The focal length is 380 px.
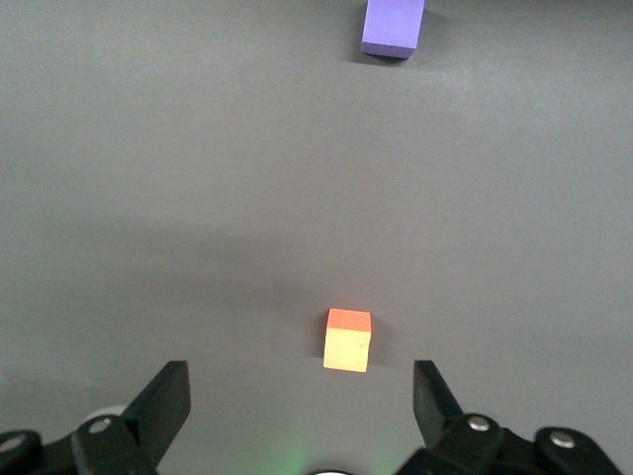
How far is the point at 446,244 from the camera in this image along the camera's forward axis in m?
0.534

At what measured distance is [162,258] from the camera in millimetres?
575

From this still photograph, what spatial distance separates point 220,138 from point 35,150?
278 mm

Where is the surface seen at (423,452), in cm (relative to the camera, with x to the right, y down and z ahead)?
(2.4, 4.8, 8.5)

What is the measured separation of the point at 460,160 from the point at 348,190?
0.153 metres

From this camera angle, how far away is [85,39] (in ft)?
1.661

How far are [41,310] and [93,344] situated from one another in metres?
0.100

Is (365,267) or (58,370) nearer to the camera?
(365,267)

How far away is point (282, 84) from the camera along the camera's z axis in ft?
1.640

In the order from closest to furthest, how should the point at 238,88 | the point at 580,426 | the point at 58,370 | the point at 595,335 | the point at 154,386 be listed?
the point at 154,386
the point at 238,88
the point at 595,335
the point at 580,426
the point at 58,370

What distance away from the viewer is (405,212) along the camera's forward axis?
52.8cm

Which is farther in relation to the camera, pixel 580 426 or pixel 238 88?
pixel 580 426

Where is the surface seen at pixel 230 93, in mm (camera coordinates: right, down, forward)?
(-117, -194, 508)

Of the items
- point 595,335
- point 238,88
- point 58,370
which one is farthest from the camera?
point 58,370

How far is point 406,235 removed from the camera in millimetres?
535

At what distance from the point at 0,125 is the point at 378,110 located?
1.761 feet

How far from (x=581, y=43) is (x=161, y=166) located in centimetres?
56.3

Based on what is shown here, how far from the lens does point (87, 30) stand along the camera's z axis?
19.81 inches

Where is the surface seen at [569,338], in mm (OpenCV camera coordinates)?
(365, 146, 553)

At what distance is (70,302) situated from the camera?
0.606 meters

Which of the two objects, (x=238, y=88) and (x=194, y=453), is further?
(x=194, y=453)

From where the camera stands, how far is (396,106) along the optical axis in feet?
1.625

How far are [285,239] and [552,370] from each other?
0.443m
